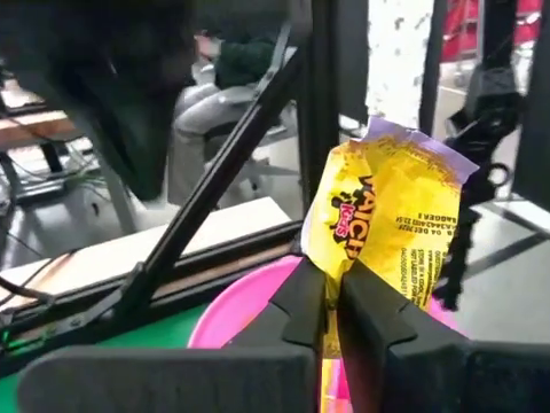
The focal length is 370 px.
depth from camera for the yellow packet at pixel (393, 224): Measured from the camera, the yellow packet at pixel (393, 224) is 101 mm away.
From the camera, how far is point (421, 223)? The camera's distance to point (421, 223) comes out to 102 mm.
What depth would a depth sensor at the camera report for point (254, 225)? The distance from the camera to point (254, 225) is 504 mm.
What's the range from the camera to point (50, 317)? Point (50, 317) appears at a camera distance of 390 mm.
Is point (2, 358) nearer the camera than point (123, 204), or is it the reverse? In the comparison between point (2, 358) and point (123, 204), the closer to the camera is point (2, 358).
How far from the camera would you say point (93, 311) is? Point (93, 311) sits 373 mm from the camera.
